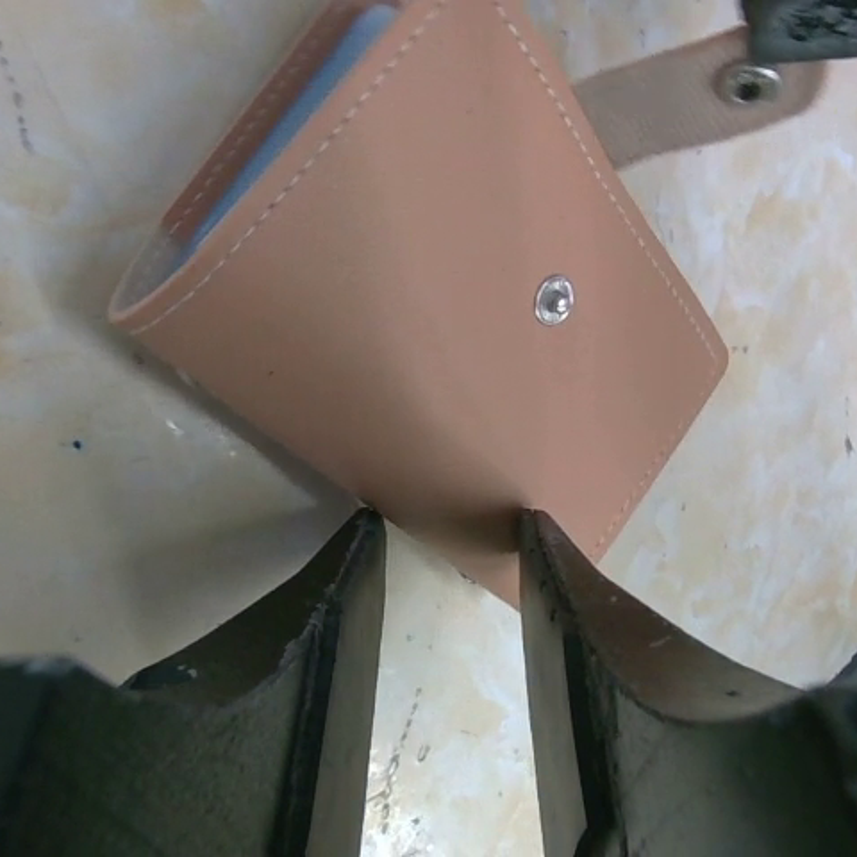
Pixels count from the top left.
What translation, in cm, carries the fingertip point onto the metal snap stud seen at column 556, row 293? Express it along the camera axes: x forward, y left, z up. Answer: (-1.5, -1.8, 4.3)
